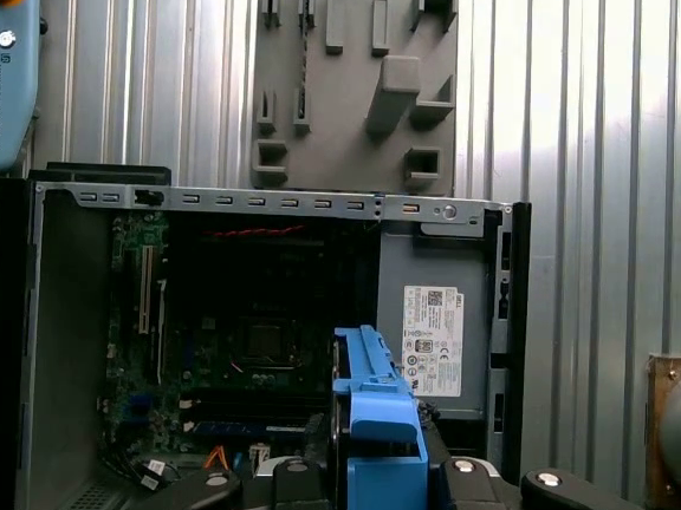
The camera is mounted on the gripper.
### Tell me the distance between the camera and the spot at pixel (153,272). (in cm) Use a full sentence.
Looking through the camera, the spot at pixel (153,272) is about 45.6 cm away.

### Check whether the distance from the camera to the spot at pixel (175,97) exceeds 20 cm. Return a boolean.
True

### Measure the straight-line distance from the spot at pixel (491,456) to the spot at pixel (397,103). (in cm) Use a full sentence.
Between the spot at pixel (491,456) and the spot at pixel (397,103), the distance is 27.2 cm.

